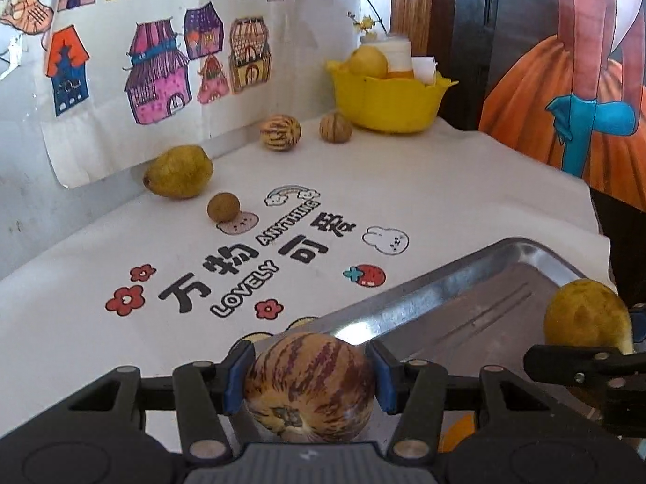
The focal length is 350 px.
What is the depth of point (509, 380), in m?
0.082
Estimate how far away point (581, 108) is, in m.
0.574
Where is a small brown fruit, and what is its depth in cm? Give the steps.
Pixel: (224, 207)
Edges: (206, 208), (240, 206)
Size in pixels = √((240 − 206)² + (208 − 206)²) = 34 px
True size ≈ 3.0 cm
Distance from the camera = focal length × true size ÷ size in pixels = 350 × 3.0 ÷ 34 = 30.9 cm
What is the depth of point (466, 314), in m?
0.228
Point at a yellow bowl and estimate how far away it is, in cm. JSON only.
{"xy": [382, 105], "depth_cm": 46.4}
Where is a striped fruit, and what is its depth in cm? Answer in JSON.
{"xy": [281, 131], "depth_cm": 41.5}
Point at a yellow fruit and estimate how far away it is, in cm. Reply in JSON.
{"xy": [179, 173], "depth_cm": 31.3}
